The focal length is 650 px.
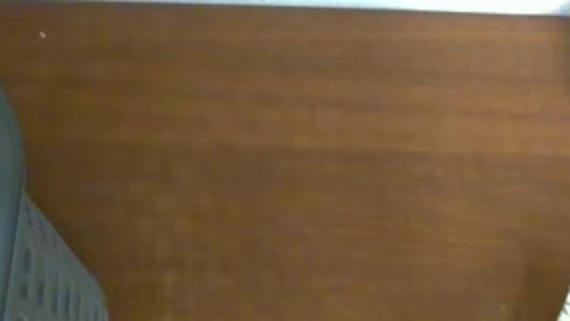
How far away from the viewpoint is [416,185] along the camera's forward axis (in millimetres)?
569

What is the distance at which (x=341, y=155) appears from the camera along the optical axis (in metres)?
0.587

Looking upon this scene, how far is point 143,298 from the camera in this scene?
55.0 cm

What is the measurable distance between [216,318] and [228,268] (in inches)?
1.71

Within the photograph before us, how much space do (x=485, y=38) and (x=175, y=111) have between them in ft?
1.005

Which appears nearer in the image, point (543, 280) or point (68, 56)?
point (543, 280)

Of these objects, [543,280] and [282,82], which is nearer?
[543,280]

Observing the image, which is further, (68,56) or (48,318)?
(68,56)

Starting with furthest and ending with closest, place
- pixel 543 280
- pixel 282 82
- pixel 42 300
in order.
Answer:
pixel 282 82 > pixel 543 280 > pixel 42 300

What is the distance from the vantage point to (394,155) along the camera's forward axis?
58.2 cm

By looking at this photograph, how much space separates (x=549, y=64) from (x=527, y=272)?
208 millimetres

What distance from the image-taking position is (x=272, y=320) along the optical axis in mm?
532

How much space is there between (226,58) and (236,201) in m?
0.147

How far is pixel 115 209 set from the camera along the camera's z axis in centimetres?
58.5

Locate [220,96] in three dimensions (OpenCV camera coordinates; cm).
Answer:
(-5.9, -5.9, 62.2)

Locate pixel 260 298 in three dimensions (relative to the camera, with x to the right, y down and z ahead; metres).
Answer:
(-0.020, 0.117, 0.540)

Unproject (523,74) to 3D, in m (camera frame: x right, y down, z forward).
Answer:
(0.228, -0.082, 0.605)

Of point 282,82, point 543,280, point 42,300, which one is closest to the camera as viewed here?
point 42,300

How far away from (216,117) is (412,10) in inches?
8.68

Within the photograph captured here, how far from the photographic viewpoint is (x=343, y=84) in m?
0.616

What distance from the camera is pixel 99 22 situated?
667 mm

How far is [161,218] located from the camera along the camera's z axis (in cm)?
57.7

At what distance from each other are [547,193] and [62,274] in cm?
40.2
